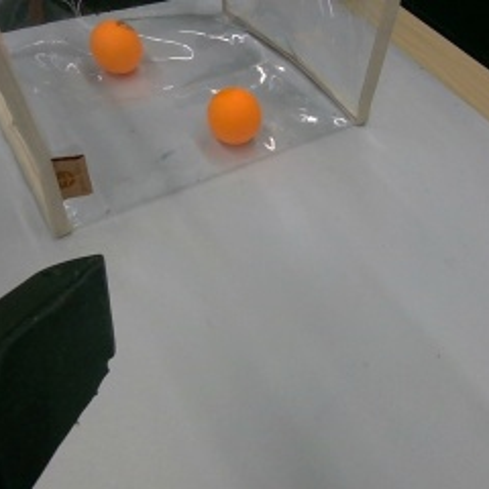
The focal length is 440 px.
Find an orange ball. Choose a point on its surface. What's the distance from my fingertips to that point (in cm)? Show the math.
Where the fingertips would meet: pixel (323, 269), depth: about 11.2 cm
Orange ball: pixel (233, 106), depth: about 31.2 cm
Forward = object depth - fingertip depth = 31.2 - 11.2 = 20.0 cm
Right of the fingertips: about -4.8 cm
Down from the fingertips: about -10.3 cm
Total distance = sqrt(forward^2 + right^2 + down^2) = sqrt(20.0^2 + (-4.8)^2 + (-10.3)^2) = 23.0 cm
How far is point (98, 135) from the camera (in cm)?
32.9
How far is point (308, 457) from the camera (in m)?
0.218
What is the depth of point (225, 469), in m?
0.211
